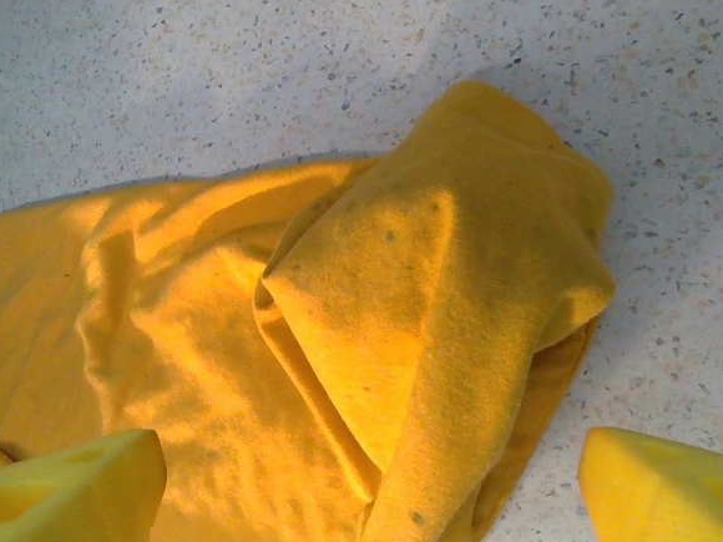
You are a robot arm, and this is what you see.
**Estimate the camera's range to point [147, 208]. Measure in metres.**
approximately 0.254m

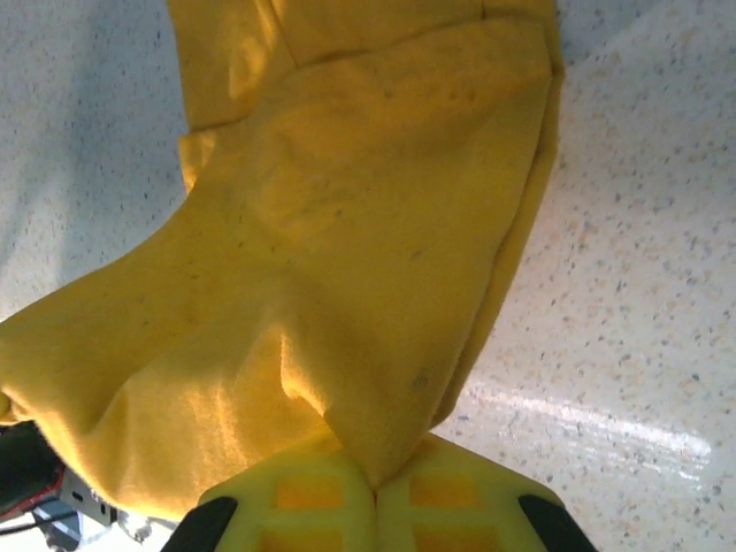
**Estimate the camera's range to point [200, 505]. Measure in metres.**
approximately 0.060m

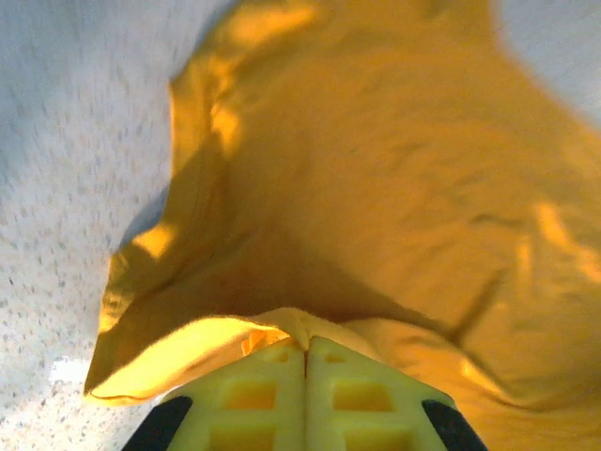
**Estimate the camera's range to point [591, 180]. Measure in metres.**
approximately 0.368m

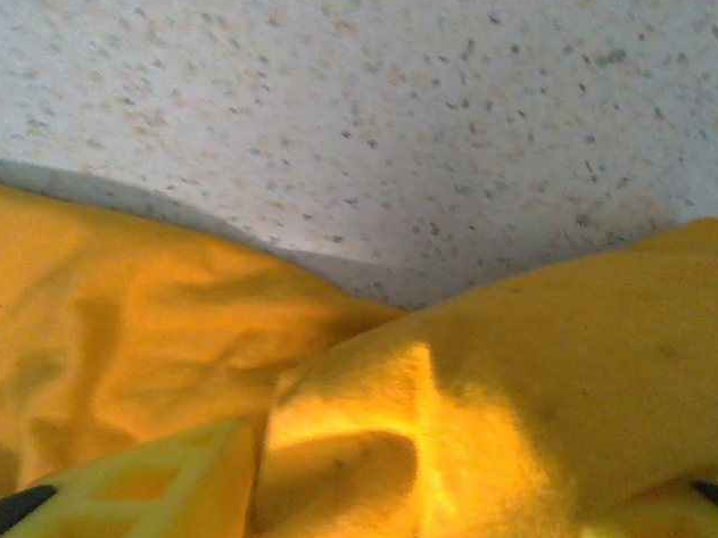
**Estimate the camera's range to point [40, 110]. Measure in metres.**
approximately 0.148m

